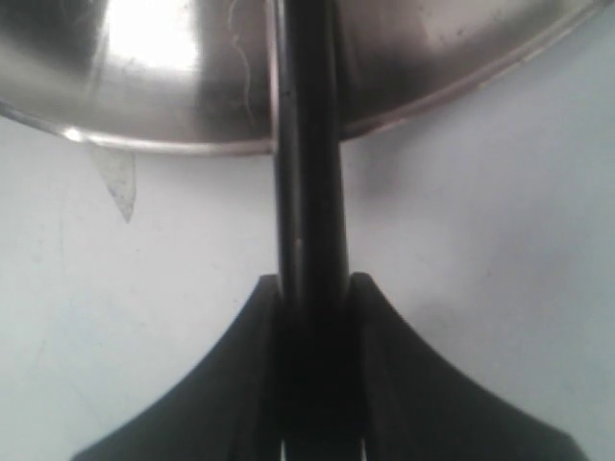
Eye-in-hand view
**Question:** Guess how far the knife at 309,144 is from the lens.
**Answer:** 10.0 cm

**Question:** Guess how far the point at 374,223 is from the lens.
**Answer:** 12.9 cm

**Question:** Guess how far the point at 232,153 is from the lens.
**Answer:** 12.5 cm

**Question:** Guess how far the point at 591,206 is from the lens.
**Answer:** 12.3 cm

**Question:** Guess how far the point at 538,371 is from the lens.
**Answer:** 13.1 cm

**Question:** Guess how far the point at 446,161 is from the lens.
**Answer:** 12.5 cm

